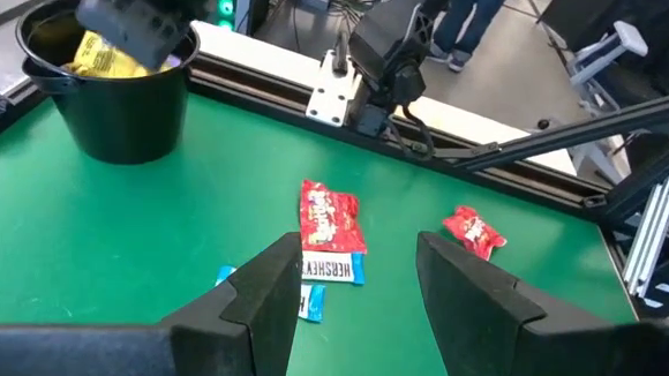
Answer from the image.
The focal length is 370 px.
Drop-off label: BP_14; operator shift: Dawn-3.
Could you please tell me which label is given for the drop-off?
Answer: The drop-off label is BP_14.
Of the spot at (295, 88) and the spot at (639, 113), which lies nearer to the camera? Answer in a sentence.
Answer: The spot at (639, 113) sits closer.
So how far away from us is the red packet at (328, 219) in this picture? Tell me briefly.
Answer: Around 39.0 centimeters.
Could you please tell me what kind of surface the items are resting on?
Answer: A green tabletop.
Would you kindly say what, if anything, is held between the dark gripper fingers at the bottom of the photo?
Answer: Nothing appears to be held.
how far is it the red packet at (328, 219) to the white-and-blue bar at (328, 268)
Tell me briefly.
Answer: Straight line: 5.4 centimeters.
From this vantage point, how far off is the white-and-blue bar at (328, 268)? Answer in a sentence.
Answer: The depth is 35.8 centimeters.
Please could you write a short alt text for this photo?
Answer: A robot gripper reaches over a green table with scattered snack packets and a black bucket.
